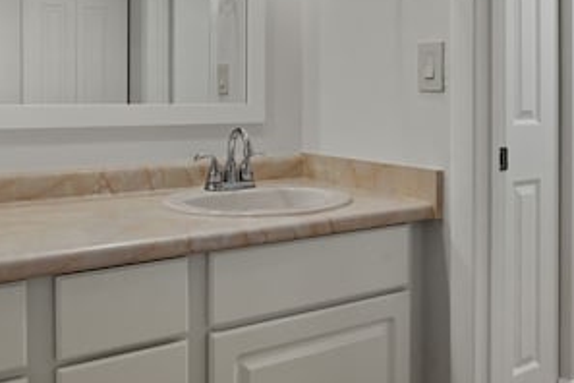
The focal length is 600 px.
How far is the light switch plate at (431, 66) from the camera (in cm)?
159.0
